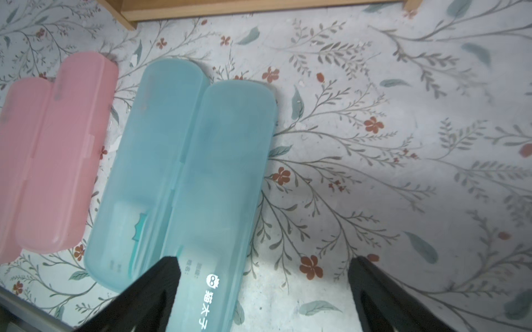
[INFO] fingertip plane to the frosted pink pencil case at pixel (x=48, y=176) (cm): 11.9
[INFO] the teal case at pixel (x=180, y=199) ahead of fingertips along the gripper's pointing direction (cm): 7.8
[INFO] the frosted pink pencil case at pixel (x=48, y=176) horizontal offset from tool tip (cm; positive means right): -24.7
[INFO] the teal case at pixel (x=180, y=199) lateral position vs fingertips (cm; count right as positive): -7.9
